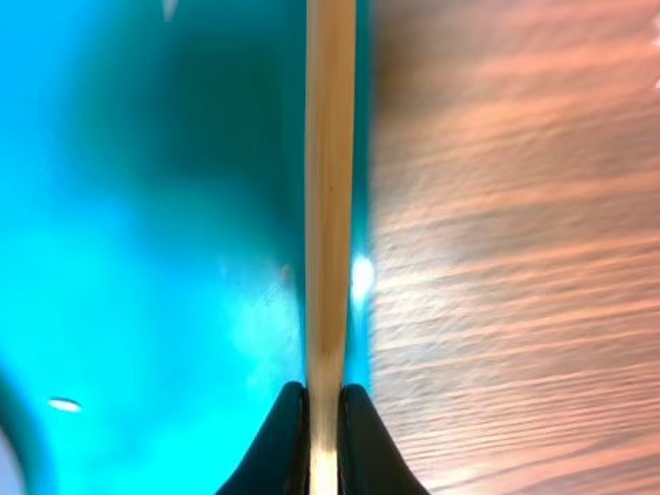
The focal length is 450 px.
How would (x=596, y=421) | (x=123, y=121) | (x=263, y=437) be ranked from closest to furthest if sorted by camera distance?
(x=263, y=437) → (x=123, y=121) → (x=596, y=421)

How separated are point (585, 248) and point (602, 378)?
48 millimetres

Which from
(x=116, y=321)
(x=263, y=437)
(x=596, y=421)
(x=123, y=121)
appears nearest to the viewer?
(x=263, y=437)

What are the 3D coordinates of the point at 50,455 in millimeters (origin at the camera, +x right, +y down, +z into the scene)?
(-88, 65, 137)

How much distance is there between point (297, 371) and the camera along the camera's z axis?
0.126 m

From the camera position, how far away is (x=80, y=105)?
0.091 m

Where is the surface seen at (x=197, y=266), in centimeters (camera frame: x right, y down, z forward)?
(-3.3, 0.5, 10.9)

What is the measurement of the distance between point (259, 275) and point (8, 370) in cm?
7.6

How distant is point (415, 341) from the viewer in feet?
0.416

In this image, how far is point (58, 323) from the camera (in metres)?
0.115

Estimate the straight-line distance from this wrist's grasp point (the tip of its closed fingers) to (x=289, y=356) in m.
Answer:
0.030

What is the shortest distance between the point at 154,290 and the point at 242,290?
0.022 metres

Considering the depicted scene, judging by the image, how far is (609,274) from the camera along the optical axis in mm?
119

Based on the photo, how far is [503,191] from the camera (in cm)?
10.8

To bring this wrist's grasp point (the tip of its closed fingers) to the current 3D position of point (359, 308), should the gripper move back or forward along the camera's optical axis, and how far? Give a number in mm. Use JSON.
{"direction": "forward", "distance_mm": 26}

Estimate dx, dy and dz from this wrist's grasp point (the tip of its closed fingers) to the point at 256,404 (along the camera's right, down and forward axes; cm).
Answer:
(-2.0, 1.2, 3.6)

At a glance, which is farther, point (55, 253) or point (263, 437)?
point (55, 253)

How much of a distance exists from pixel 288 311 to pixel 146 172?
49 mm

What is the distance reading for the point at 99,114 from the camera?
0.092 meters

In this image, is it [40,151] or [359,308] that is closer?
[40,151]

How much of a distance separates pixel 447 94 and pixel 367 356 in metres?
0.074

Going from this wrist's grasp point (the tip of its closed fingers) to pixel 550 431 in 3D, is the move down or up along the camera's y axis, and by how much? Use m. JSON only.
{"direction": "down", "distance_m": 0.025}

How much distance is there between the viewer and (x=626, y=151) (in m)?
0.104

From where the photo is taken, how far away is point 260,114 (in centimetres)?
9.4

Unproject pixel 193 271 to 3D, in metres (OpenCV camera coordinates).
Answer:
(-0.034, 0.006, 0.110)
